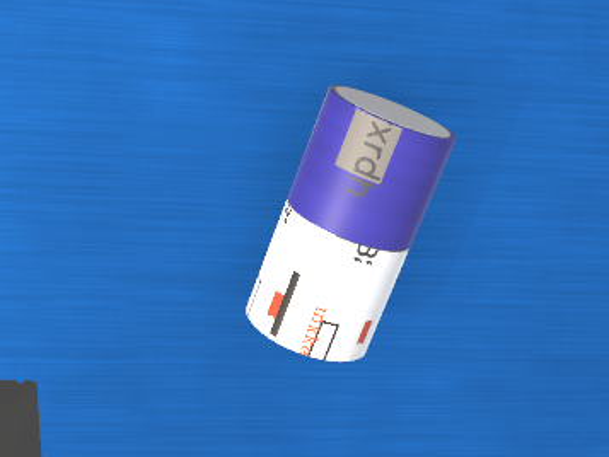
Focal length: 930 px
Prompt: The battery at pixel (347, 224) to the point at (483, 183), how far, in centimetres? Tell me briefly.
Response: approx 5.1 centimetres

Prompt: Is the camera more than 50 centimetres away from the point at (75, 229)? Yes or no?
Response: No.

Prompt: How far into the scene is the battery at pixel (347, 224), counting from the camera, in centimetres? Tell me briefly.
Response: Close to 21.7 centimetres.

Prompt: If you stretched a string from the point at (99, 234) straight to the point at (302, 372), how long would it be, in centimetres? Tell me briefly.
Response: 6.7 centimetres

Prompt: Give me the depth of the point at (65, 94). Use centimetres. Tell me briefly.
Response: Roughly 23.8 centimetres.

